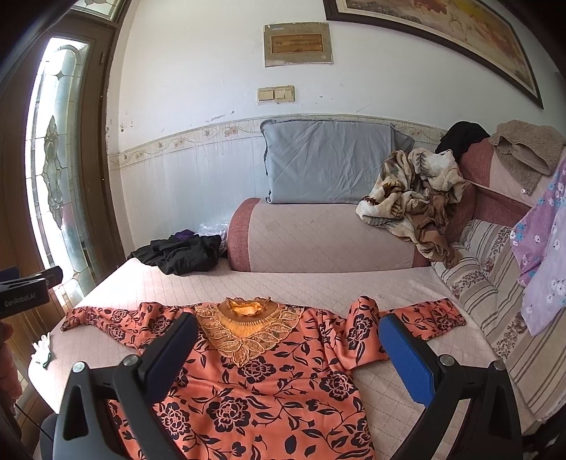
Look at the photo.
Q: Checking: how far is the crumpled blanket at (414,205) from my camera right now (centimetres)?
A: about 71.5 centimetres
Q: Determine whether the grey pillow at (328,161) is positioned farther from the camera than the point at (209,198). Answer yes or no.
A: no
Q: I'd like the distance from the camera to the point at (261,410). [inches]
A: about 11.3 inches
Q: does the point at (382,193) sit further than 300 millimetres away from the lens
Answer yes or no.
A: yes
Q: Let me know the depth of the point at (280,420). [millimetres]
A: about 271 millimetres
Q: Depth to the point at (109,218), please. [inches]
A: about 38.7 inches
